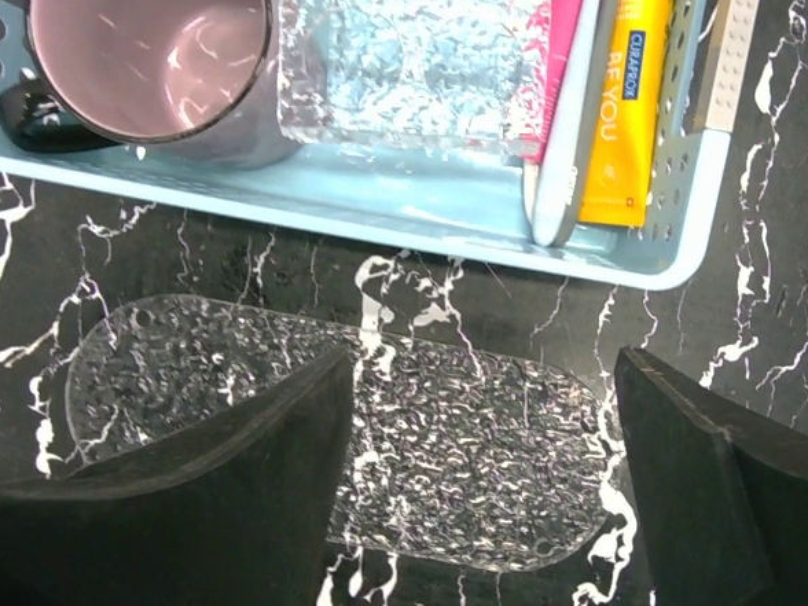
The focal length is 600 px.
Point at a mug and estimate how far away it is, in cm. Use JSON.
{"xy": [150, 15], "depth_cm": 26.4}
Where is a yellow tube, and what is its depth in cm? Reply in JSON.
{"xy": [610, 204], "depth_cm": 29.0}
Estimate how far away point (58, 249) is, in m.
0.304
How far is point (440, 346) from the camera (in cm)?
31.6
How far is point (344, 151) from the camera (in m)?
0.303
